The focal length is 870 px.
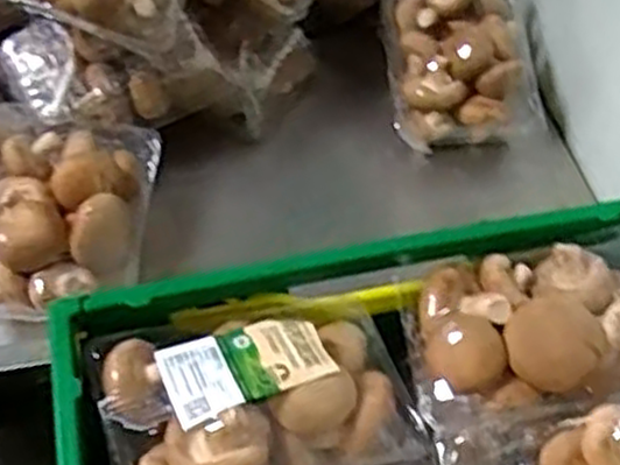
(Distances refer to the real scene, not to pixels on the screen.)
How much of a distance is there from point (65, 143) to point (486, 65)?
0.344 metres

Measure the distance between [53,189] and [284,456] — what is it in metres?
0.267

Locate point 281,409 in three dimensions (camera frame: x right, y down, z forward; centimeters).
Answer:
(-1.5, 9.6, 47.1)

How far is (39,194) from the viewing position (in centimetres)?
61.5

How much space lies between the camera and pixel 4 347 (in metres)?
0.586

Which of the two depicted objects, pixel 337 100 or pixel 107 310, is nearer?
pixel 107 310

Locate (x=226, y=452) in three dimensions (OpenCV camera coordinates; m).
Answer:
(-0.043, 0.115, 0.458)

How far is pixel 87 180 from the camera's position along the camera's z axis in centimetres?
62.2

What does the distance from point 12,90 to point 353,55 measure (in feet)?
0.977

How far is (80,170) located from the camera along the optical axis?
24.43 inches

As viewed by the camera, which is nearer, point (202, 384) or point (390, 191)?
point (202, 384)

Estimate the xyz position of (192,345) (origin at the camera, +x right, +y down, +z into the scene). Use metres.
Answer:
(-0.066, 0.063, 0.493)

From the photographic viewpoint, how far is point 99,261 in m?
0.611

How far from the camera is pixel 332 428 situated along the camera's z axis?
1.580ft

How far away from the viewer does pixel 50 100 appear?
0.676m

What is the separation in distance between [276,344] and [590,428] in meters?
0.175

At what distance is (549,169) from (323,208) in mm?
201

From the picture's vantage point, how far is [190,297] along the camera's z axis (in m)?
0.518

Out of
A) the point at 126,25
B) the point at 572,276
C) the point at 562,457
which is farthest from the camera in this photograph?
the point at 126,25

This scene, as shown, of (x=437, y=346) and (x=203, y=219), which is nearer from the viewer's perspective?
(x=437, y=346)

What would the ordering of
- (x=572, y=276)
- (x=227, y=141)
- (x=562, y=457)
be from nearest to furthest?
1. (x=562, y=457)
2. (x=572, y=276)
3. (x=227, y=141)

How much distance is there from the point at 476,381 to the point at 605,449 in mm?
82

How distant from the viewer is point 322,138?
77.5 centimetres
